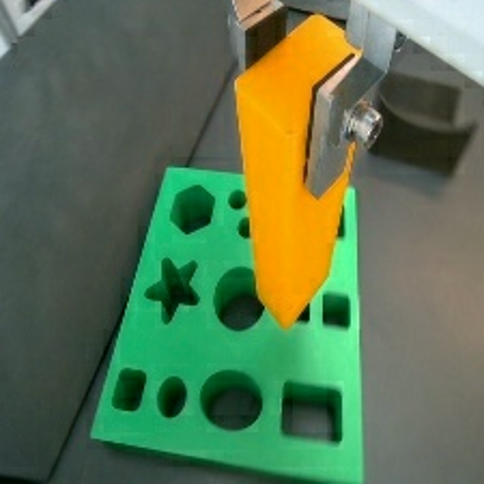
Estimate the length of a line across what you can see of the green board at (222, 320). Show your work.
Physical size ≈ 22.5 cm
Edges: (129, 308), (357, 339)
Size in the image = √((357 − 129)² + (339 − 308)²) = 230 px
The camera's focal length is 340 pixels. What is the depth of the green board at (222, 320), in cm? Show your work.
Depth = focal length × physical size ÷ size in the image = 340 × 22.5 ÷ 230 = 33.3 cm
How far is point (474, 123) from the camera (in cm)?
41.5
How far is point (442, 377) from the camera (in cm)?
35.2
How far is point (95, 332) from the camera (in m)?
0.36
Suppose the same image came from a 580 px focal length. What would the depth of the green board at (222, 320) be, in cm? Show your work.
Depth = focal length × physical size ÷ size in the image = 580 × 22.5 ÷ 230 = 56.7 cm
